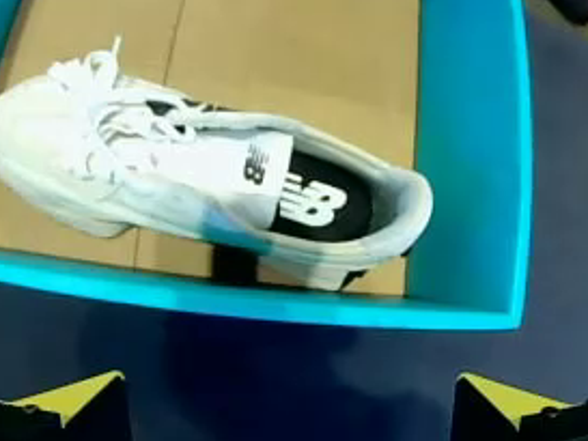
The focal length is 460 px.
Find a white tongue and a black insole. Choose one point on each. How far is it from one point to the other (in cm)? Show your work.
White tongue: at (242, 166), depth ≈ 23.5 cm
Black insole: at (328, 203), depth ≈ 29.7 cm
Gap in the image plane ≈ 5.3 cm
Depth gap = 29.7 − 23.5 = 6.2 cm
Total distance = √(gap in the image plane² + depth gap²) = √(5.3² + 6.2²) = 8.2 cm
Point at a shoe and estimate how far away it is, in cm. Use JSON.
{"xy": [102, 149], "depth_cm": 22.7}
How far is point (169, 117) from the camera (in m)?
0.237
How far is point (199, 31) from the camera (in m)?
0.336
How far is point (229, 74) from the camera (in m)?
0.340
